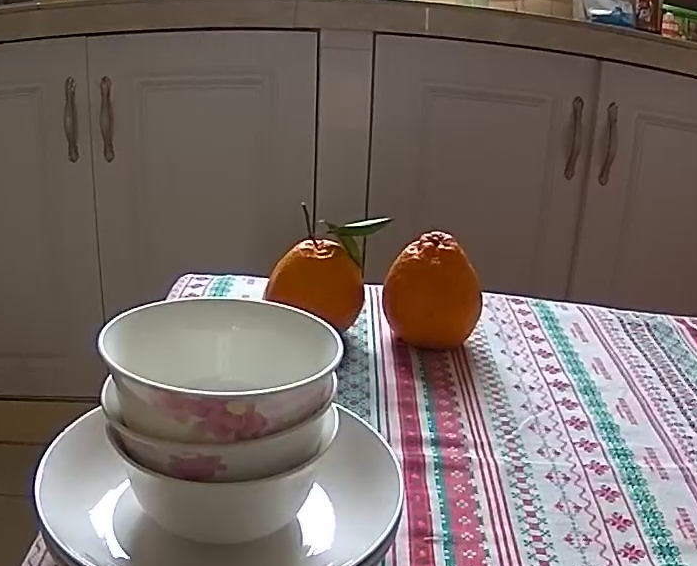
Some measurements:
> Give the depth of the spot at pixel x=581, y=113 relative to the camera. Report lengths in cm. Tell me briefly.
The spot at pixel x=581, y=113 sits about 121.2 cm away.
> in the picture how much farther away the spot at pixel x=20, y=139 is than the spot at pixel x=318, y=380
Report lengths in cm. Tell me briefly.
Depth difference is 85.7 cm.
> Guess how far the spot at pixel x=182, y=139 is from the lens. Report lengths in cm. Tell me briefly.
119.3 cm from the camera.
